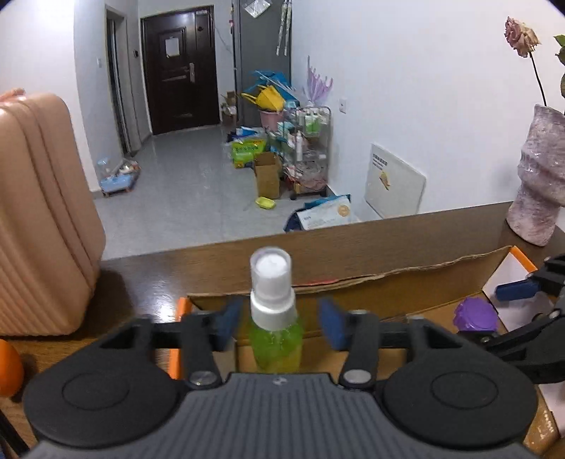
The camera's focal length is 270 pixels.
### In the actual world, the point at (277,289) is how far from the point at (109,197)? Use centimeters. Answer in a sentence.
A straight line from the point at (277,289) to the point at (109,197) would be 266.7 centimeters long.

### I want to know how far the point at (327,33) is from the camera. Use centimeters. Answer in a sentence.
The point at (327,33) has a depth from the camera of 139.7 centimeters.

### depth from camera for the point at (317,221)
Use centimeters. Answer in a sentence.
The range from the camera to the point at (317,221) is 127.7 centimeters.

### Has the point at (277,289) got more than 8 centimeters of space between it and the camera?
yes

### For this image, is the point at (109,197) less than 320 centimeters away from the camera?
yes

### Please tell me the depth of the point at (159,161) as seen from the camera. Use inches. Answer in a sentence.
The point at (159,161) has a depth from the camera of 111.9 inches.

